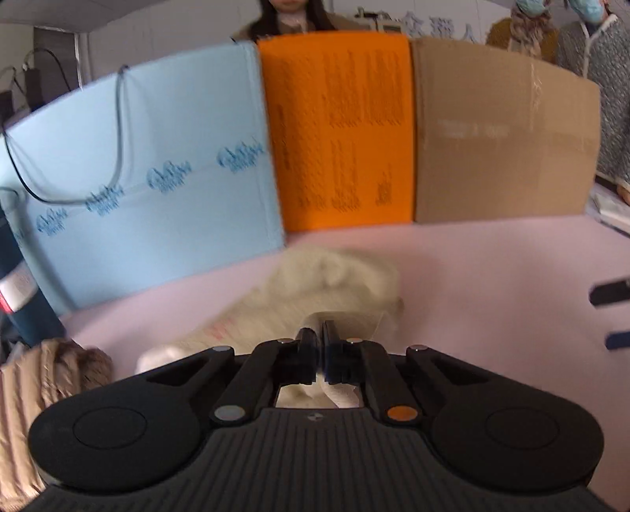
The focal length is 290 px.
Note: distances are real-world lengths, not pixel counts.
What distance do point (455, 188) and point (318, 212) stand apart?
0.701 ft

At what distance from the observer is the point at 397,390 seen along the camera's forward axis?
70mm

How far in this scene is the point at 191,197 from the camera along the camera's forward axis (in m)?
0.32

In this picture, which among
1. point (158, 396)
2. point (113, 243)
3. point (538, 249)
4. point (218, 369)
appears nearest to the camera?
point (158, 396)

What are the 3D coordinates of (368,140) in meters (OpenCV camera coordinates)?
(0.072, -0.160, 0.378)

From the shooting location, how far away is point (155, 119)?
26.1 centimetres

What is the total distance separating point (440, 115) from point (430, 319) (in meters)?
0.27

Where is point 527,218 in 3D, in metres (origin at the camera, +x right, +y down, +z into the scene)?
(0.382, -0.071, 0.432)

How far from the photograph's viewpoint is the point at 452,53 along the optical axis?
0.969 ft

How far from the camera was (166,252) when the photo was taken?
340mm

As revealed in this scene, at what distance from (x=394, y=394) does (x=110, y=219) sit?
354 mm

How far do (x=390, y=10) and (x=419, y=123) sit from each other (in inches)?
160.13

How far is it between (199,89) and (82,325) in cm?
33.6

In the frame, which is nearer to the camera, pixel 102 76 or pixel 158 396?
pixel 158 396

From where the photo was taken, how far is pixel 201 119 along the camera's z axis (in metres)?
0.28

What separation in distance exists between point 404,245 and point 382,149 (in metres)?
0.14

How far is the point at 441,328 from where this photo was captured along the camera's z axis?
0.846 feet

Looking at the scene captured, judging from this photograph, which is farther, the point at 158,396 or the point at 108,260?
the point at 108,260

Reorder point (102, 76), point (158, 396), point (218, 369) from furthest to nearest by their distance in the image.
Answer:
point (102, 76)
point (218, 369)
point (158, 396)

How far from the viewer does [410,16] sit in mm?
2888

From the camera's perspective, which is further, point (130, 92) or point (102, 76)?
point (102, 76)

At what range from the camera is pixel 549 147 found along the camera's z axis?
35.9 cm

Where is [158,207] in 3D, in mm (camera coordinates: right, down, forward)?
(-185, -59, 310)
